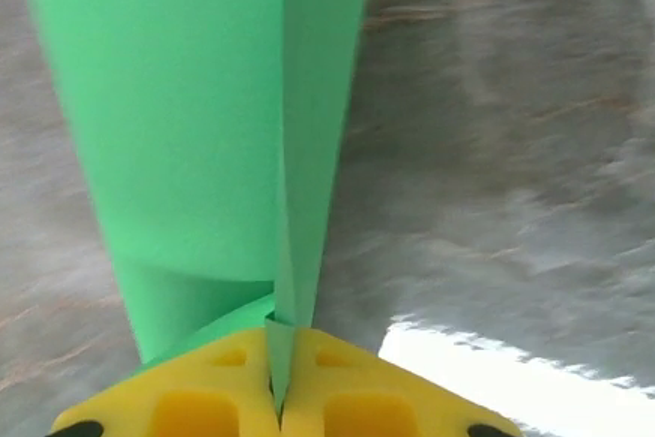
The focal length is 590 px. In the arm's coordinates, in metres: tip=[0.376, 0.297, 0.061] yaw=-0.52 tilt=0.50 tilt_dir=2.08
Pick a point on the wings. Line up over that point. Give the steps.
Wings: at (182, 36)
Spot straight below the gripper: (370, 257)
Gap right in the image ≈ -0.044 m
Gap up in the image ≈ 0.049 m
Image right, in the arm's axes = (cos(yaw), sin(yaw)) = (cos(-0.52), sin(-0.52)) = (0.868, -0.497)
Image up, in the arm's axes = (-sin(yaw), cos(yaw)) = (0.497, 0.868)
Move = gap right × image right + gap up × image up = -0.044 × (0.868, -0.497) + 0.049 × (0.497, 0.868) = (-0.014, 0.064) m
New position = tip + move = (0.376, 0.297) + (-0.014, 0.064) = (0.362, 0.361) m
Distance to move = √((-0.014)² + 0.064²) = 0.066 m
Lined up before the move (within 0.02 m)? 0.066 ≥ 0.02, so no
